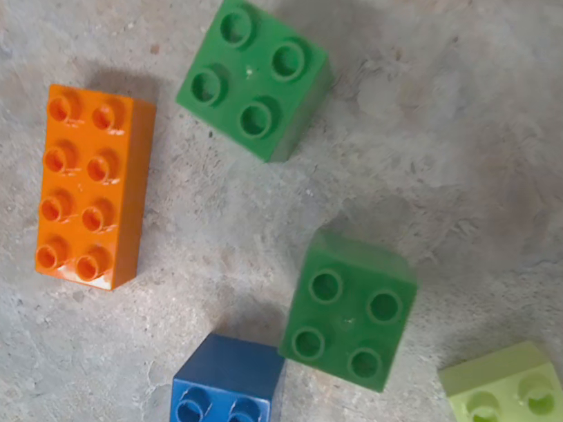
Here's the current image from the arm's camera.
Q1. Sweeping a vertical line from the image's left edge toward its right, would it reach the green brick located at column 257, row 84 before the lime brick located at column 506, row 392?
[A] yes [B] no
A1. [A] yes

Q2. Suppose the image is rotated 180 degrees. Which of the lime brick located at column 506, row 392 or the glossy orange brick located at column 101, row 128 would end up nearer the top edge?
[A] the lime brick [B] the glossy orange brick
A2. [A] the lime brick

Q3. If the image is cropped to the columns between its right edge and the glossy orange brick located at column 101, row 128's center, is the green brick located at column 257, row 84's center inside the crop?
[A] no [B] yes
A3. [B] yes

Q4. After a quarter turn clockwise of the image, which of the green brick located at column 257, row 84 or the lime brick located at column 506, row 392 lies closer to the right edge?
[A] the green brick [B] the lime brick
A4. [A] the green brick

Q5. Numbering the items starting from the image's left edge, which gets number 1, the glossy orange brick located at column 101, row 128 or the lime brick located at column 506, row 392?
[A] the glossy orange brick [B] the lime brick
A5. [A] the glossy orange brick

